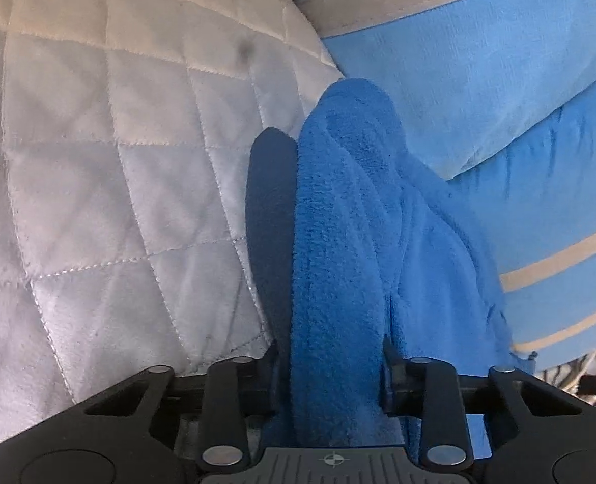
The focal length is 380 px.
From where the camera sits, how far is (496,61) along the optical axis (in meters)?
0.215

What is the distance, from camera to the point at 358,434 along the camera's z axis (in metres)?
0.106

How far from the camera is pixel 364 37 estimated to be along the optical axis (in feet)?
0.734

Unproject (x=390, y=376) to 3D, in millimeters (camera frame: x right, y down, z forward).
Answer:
(26, 38, 99)

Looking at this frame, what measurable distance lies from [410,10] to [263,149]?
134 millimetres

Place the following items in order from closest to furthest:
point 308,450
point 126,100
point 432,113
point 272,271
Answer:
point 308,450, point 126,100, point 272,271, point 432,113

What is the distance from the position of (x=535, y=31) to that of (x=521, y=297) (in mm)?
336

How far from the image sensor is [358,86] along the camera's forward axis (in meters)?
0.174

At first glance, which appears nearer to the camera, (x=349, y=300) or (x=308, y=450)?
(x=308, y=450)

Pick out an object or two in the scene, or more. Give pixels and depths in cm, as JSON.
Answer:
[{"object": "royal-blue fleece garment", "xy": [337, 233], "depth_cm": 12.7}, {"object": "quilted pale cover", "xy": [82, 146], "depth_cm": 10.2}]

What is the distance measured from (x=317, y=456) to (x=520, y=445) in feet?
0.126

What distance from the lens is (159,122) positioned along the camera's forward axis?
0.130 m

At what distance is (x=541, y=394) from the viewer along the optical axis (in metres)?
0.072

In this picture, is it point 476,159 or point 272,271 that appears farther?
point 476,159

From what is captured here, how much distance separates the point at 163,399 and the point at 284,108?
16.3cm

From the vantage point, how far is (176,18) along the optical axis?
0.143m

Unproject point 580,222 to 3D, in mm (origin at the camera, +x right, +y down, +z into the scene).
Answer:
(307, -24, 327)

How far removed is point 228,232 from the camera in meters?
0.147
